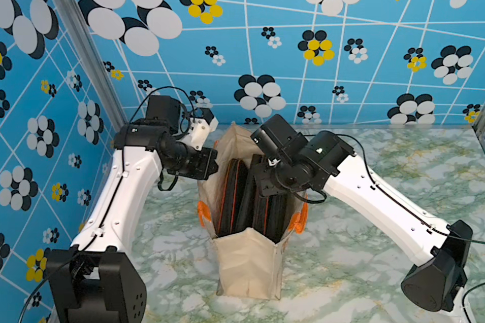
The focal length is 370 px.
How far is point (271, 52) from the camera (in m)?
1.062
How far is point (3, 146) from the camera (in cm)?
74.8
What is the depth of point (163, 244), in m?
0.970
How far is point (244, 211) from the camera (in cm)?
83.5
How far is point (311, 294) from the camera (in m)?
0.882
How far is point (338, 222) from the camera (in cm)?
100.8
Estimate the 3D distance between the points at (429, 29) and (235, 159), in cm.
62.4
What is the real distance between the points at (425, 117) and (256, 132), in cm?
81.6
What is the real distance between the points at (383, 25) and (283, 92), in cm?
35.2
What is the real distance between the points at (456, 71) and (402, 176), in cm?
34.9
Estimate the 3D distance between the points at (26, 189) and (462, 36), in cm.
113.6
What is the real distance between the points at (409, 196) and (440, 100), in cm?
35.2
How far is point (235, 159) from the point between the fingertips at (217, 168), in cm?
9.0
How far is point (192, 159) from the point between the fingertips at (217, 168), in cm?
12.3
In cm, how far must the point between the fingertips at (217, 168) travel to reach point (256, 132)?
25.3
